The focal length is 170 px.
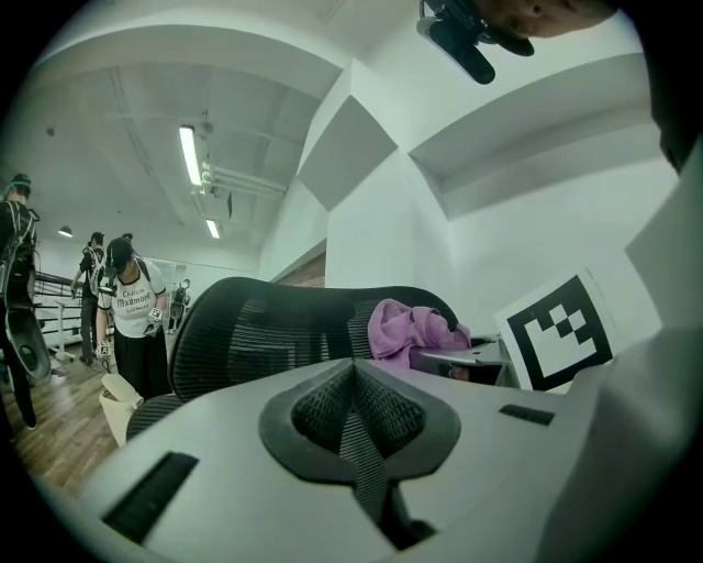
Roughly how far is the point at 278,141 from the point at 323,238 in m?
1.96

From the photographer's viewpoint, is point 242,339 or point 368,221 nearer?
point 242,339

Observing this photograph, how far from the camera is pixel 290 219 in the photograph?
1.72 m

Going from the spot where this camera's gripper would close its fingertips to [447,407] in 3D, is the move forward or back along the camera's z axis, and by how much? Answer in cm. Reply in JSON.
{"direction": "back", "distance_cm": 5.8}

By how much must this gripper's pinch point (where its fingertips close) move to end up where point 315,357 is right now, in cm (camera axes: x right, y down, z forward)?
(-5.1, 3.9, 7.1)

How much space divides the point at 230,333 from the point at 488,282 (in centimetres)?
50.9

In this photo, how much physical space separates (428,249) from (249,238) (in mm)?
5027

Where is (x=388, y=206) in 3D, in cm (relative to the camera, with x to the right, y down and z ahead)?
(9.4, -19.3, 41.1)

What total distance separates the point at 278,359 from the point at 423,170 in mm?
560

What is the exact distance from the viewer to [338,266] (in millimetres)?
594

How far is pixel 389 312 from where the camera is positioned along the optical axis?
21.3 cm

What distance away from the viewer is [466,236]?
40.5 cm

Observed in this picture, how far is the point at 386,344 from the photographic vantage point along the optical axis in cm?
18.1

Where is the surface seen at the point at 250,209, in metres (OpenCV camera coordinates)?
(-2.297, -1.577, 3.241)

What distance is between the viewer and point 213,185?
1.92 m

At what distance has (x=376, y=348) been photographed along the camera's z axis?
184mm

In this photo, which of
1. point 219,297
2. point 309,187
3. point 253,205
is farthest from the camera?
point 253,205

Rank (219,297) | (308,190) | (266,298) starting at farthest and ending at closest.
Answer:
(308,190) → (266,298) → (219,297)

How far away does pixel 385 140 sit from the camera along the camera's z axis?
380mm

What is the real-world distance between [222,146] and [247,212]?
1.78 metres

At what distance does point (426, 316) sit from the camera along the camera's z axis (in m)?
0.18

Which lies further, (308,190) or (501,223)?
(308,190)

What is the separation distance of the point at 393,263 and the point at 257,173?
316.3 centimetres

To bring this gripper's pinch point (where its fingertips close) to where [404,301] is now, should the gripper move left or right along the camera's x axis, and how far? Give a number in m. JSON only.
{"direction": "right", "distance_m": 0.082}

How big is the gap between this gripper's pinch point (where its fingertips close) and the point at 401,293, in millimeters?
196

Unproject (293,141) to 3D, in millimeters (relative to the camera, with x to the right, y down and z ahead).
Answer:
(-771, -1810, 1733)

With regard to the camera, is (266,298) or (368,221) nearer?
(266,298)
